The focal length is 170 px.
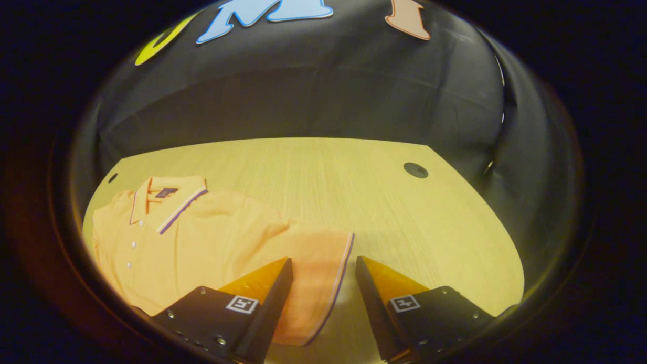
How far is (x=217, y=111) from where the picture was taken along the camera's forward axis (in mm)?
468

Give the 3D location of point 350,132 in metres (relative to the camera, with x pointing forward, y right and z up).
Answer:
(0.498, 0.083, 0.176)

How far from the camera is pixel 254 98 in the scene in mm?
458

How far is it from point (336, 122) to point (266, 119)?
0.770ft

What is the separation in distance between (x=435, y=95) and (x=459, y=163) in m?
0.292

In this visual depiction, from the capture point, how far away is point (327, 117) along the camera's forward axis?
1.611 ft

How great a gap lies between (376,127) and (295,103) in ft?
0.894

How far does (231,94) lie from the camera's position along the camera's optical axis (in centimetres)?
43.4

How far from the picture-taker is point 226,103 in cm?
45.3

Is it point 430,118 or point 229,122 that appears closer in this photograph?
point 430,118

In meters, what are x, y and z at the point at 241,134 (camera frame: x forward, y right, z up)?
(0.531, -0.297, 0.197)

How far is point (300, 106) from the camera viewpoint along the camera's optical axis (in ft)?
1.596

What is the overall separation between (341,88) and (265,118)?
274 millimetres

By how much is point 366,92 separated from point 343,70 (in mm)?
105

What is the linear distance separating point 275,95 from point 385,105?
0.350 metres

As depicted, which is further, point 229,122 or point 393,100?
point 229,122

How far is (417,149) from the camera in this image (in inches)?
17.49

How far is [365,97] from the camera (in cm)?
44.2

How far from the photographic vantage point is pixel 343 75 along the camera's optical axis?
411 mm

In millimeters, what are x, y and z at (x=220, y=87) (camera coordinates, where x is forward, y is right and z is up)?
(416, -367, 385)

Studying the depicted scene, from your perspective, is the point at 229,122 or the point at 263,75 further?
the point at 229,122
